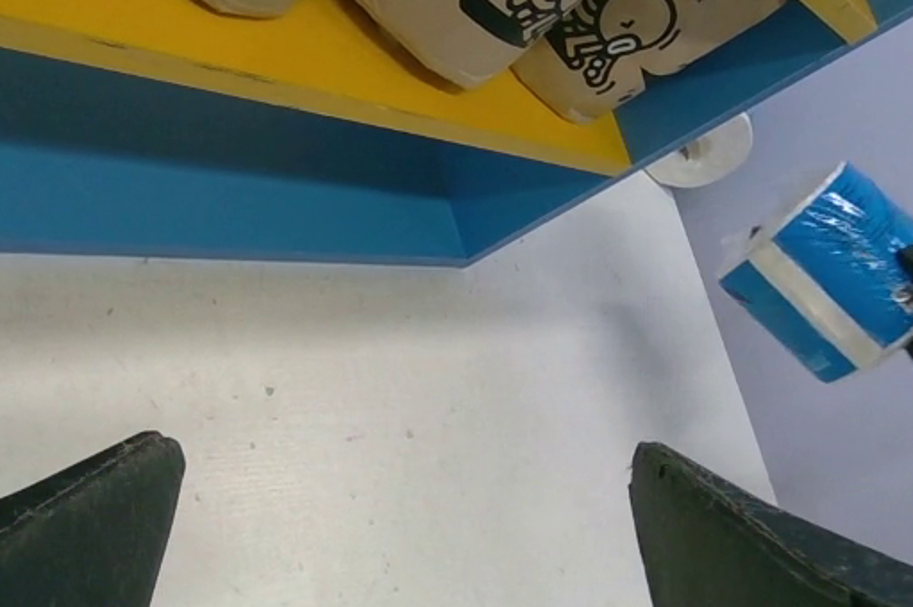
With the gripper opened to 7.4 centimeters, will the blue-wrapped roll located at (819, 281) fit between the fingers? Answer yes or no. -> No
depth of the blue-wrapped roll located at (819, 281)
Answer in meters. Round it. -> Around 0.47 meters
